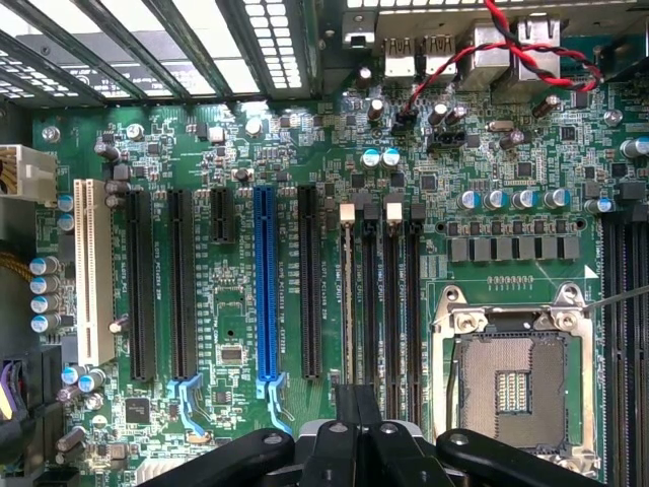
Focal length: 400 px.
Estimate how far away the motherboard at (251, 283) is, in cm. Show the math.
Actual size ≈ 27.7 cm
Opposite edges: (36, 286), (619, 278)
Apparent size = sqrt((619 - 36)^2 + (286 - 278)^2) = 583 px
Distance = focal length * actual size / apparent size = 400 * 27.7 / 583 = 19.0 cm
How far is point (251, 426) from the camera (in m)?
0.19
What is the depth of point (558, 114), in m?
0.19
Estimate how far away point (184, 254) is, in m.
0.19
